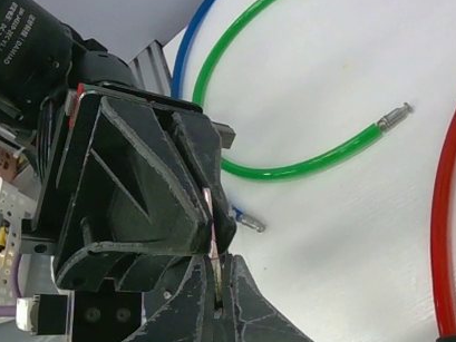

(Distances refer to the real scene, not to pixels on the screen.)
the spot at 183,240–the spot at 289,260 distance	32 centimetres
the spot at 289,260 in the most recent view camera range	46 centimetres
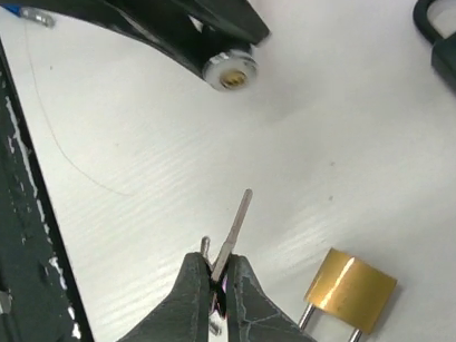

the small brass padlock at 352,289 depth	24 centimetres
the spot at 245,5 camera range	23 centimetres
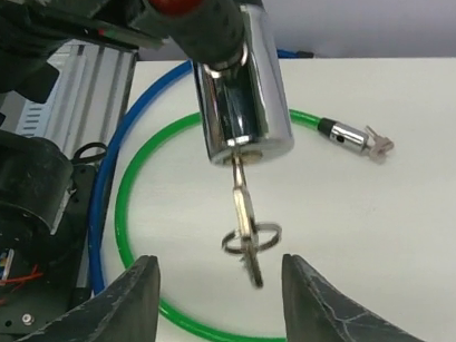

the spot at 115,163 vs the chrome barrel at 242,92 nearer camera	the chrome barrel at 242,92
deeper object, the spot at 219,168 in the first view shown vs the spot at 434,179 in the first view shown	the spot at 434,179 in the first view shown
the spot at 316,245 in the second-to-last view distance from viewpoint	26 centimetres
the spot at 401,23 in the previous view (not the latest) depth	30 centimetres
